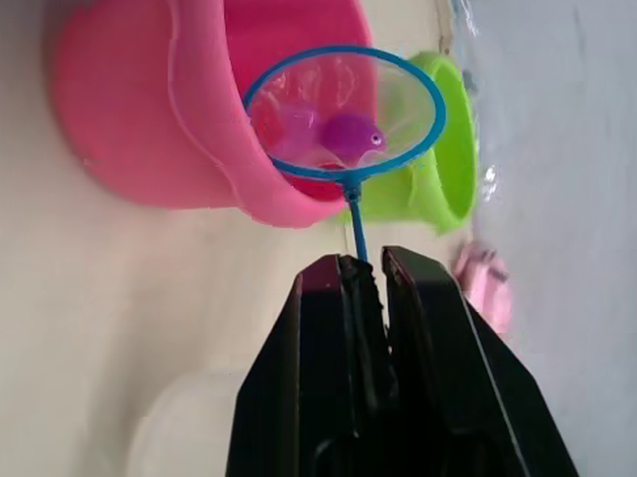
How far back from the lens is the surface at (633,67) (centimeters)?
It's roughly 63.0 cm from the lens.

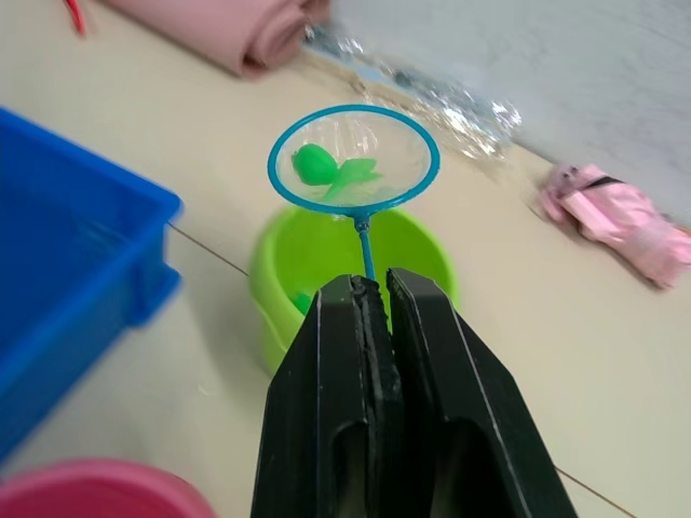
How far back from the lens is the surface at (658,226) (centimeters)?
It's roughly 45.3 cm from the lens.

